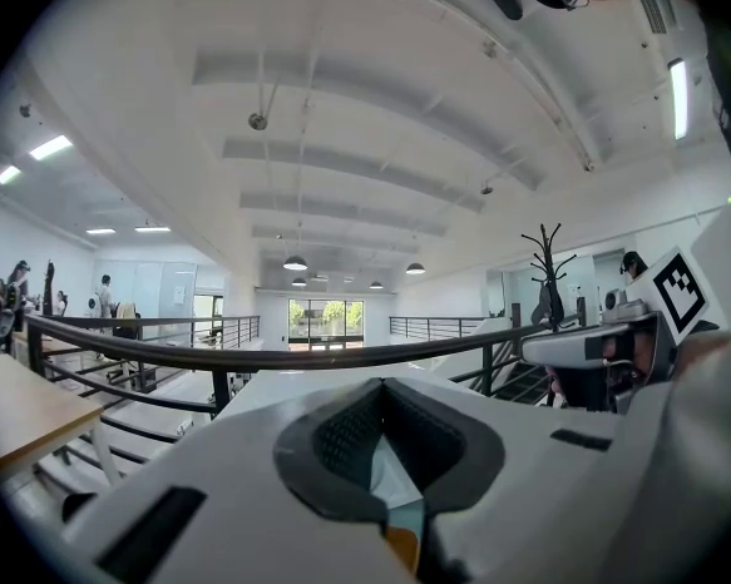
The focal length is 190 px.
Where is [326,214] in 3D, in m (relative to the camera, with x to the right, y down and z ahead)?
(-0.929, -1.809, 4.219)

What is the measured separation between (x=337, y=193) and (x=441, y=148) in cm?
227.5

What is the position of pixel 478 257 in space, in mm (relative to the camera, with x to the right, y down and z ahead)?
(2900, -881, 4341)

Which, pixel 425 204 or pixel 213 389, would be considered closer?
pixel 213 389

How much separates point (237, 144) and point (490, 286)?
258.96 inches

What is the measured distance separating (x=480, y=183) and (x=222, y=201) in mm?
5132

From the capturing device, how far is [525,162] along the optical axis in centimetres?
229.9

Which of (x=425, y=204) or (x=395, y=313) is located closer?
(x=425, y=204)

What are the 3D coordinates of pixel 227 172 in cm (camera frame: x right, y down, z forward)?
(-256.4, -215.6, 269.5)

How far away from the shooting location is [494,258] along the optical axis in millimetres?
3955

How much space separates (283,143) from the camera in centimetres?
243.0

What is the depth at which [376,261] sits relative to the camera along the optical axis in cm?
656.7

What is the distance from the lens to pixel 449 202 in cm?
378.2

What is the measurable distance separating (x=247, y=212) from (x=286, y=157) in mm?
2001

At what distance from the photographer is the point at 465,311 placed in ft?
15.605

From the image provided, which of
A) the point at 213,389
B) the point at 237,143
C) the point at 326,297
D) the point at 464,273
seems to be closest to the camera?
the point at 213,389

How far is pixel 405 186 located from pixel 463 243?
2504mm

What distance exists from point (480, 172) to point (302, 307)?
587.2 cm

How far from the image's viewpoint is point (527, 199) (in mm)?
3135

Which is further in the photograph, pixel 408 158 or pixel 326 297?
pixel 326 297

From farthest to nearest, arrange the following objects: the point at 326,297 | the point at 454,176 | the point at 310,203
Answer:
1. the point at 326,297
2. the point at 310,203
3. the point at 454,176

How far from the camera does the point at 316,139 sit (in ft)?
8.070

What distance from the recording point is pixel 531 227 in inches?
122.60
